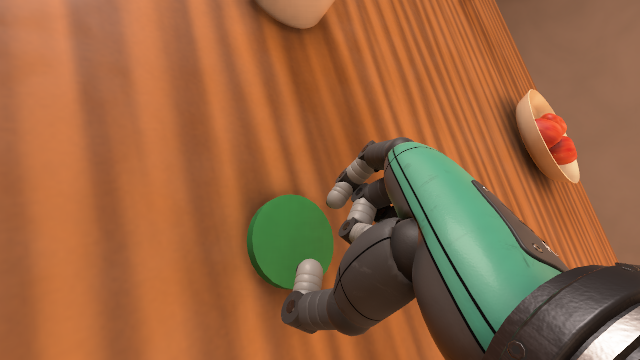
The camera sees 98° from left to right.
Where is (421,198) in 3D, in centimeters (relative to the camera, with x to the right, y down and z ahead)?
(3.6, 0.7, 9.8)

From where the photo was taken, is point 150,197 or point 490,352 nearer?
point 490,352

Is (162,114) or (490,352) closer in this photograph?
(490,352)

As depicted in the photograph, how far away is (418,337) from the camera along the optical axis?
0.256 m

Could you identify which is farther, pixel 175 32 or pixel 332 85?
pixel 332 85

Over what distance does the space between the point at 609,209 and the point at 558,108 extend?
2.371ft

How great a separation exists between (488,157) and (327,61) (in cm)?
34.4

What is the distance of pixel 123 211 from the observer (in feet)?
0.515

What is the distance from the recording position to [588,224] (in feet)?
2.367

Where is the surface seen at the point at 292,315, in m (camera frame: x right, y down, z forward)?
(-0.014, 0.068, 0.140)

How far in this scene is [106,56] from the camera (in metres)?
0.178

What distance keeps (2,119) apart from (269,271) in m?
0.161

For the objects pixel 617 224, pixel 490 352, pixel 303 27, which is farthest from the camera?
pixel 617 224

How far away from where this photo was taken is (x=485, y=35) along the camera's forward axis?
724 millimetres

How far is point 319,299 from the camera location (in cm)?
13.1

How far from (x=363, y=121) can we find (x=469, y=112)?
291 millimetres

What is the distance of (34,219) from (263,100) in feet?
0.533

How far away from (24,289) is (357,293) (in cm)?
14.9

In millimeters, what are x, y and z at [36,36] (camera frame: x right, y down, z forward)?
(-162, -82, 159)

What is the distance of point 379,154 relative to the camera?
153mm

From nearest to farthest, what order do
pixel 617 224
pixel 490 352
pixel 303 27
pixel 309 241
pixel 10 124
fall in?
pixel 490 352, pixel 10 124, pixel 309 241, pixel 303 27, pixel 617 224

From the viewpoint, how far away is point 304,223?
0.210 meters

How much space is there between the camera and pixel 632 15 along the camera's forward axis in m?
1.617
